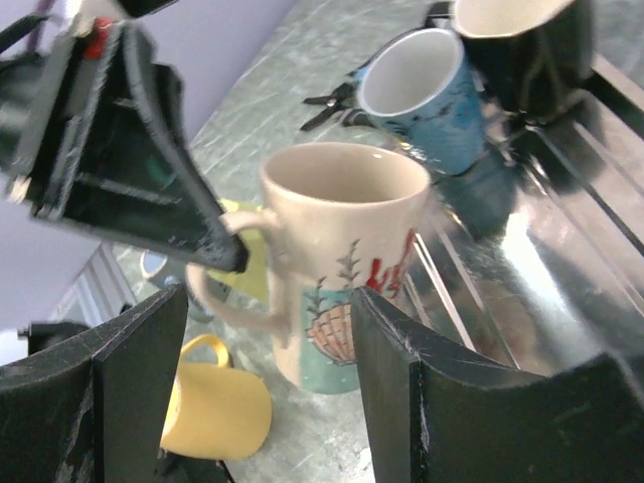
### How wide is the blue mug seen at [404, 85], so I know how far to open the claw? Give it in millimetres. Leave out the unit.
76

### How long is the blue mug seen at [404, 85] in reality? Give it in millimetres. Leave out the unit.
117

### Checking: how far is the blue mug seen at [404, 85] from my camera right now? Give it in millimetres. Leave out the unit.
362

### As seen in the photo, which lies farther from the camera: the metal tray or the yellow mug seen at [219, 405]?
yellow mug

